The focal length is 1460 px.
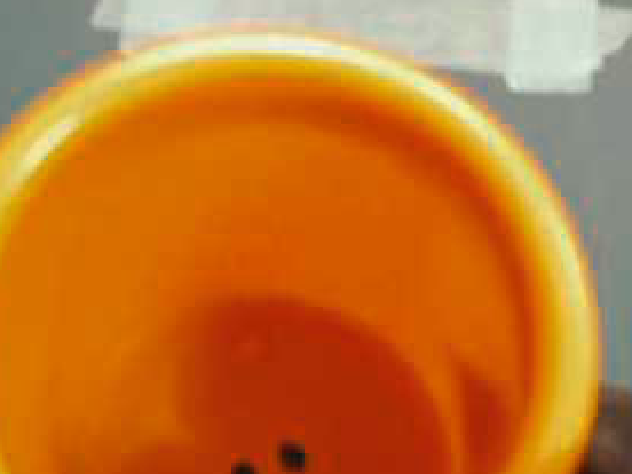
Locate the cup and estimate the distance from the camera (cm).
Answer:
(257, 356), 17.2 cm

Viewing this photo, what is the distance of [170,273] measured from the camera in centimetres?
16.0

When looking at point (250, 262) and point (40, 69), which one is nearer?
point (250, 262)

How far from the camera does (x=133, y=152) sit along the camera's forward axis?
141 mm

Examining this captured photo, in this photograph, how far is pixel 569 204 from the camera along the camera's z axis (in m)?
0.192

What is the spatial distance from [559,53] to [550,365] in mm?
83

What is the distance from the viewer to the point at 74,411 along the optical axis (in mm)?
157

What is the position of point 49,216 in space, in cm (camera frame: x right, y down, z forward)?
(-2.5, -0.2, 13.6)

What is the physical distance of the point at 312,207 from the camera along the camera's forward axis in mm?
155

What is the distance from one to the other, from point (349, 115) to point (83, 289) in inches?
1.37

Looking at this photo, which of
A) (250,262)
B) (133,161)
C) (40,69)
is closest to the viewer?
(133,161)

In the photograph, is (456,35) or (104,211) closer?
(104,211)

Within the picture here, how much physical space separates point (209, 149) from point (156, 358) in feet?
0.106

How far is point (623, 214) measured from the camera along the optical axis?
19.1 cm

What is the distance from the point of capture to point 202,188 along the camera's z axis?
15.1cm

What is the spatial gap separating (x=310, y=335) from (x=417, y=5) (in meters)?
0.055

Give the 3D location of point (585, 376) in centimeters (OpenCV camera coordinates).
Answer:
(2.3, 1.2, 12.4)

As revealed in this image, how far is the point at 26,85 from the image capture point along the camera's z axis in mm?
195
